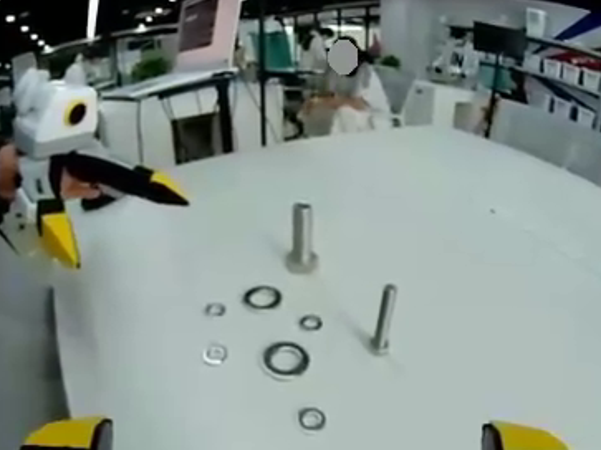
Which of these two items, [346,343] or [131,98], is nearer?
[346,343]

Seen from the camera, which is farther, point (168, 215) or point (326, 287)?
point (168, 215)

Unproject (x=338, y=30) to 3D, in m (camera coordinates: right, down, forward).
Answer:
(0.602, -2.987, 4.760)

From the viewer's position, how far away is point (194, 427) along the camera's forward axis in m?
0.191

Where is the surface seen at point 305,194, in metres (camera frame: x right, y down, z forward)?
(0.008, -0.047, 0.531)

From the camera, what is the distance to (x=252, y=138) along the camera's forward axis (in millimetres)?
2287

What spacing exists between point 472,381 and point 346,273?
165 mm

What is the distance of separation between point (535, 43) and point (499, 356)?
16.262 ft

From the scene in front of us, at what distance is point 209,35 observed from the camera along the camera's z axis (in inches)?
31.91

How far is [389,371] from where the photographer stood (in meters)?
0.237

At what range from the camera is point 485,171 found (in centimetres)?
69.9

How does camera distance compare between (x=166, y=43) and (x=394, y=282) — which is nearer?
(x=394, y=282)

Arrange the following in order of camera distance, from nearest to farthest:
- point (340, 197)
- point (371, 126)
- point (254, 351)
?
point (254, 351)
point (340, 197)
point (371, 126)

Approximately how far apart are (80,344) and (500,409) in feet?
1.128

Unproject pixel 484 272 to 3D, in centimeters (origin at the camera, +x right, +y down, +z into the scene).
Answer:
(20.7, 4.7, 35.4)

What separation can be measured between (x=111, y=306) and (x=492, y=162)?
84.4 centimetres

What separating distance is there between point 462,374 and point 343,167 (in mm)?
479

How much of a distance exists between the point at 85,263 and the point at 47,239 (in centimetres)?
17.5

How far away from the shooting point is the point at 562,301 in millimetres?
305

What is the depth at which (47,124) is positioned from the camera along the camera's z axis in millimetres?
232

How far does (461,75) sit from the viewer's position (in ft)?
12.289

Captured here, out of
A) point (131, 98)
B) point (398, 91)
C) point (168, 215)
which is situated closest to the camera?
point (168, 215)

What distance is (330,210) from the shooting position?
481mm
